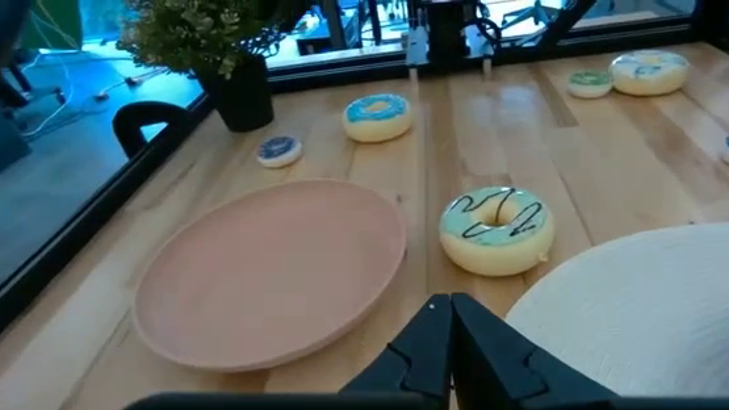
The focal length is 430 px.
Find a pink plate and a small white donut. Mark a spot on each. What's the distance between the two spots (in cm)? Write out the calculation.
Pink plate: pixel (267, 277), depth ≈ 32.3 cm
Small white donut: pixel (649, 71), depth ≈ 48.3 cm
Gap across the image ≈ 44.0 cm
Depth gap = 48.3 − 32.3 = 16.0 cm
Total distance = √(gap across the image² + depth gap²) = √(44.0² + 16.0²) = 46.8 cm
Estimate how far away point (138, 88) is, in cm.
330.4
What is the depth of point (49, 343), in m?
0.31
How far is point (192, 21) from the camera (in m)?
0.45
